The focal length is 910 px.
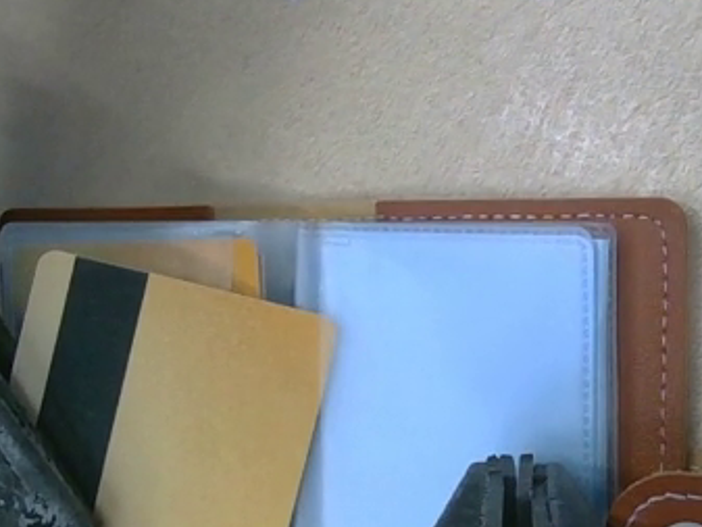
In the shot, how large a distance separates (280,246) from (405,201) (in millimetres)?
25

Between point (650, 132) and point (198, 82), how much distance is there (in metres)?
0.101

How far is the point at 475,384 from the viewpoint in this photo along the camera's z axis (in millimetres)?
155

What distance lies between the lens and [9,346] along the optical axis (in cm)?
17.8

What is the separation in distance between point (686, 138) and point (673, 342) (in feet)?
0.110

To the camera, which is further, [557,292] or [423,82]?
[423,82]

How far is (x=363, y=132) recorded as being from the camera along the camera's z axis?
179 millimetres

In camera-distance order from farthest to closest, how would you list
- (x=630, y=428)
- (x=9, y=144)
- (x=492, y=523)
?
(x=9, y=144), (x=630, y=428), (x=492, y=523)

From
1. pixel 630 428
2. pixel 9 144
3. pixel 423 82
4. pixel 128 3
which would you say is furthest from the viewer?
pixel 9 144

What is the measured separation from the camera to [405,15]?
0.173 m

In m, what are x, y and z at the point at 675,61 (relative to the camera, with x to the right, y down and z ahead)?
(0.053, -0.034, 0.143)

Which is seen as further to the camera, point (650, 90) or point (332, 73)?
point (332, 73)

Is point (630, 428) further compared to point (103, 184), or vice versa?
point (103, 184)

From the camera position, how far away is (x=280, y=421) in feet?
0.565

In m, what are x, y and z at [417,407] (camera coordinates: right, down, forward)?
(0.012, 0.026, 0.162)

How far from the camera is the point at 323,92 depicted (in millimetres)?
184

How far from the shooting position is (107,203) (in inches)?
8.64

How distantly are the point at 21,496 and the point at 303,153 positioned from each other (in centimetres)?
8.0

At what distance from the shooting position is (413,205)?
172mm

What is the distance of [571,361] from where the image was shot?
0.478 ft

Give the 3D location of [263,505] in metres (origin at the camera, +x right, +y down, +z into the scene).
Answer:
(-0.015, 0.045, 0.173)

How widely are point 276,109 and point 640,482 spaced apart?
105 mm

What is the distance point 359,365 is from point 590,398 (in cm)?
4.5
